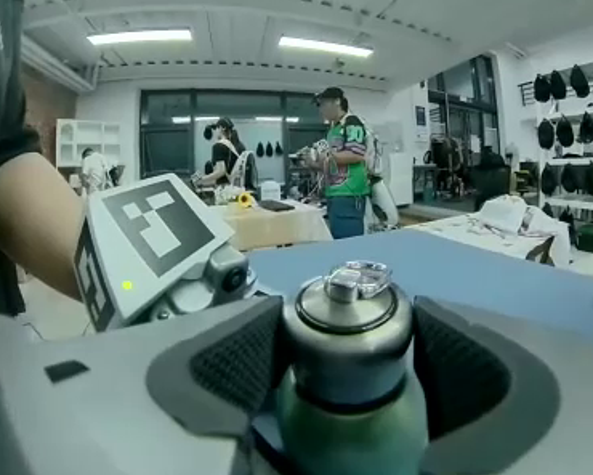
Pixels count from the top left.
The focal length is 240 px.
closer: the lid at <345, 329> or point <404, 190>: the lid at <345, 329>
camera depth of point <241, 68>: 3.5m
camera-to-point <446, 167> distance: 4.2m
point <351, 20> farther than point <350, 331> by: 1.8m
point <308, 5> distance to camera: 1.8m
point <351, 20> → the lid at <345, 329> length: 3.1m
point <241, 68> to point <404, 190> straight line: 3.7m
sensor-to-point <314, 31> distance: 2.4m
